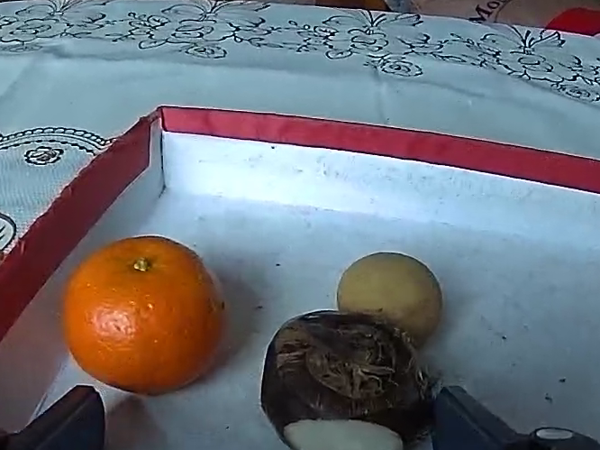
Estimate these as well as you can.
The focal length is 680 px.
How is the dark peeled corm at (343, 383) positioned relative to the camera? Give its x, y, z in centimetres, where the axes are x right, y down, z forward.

(1.7, 3.4, 15.2)

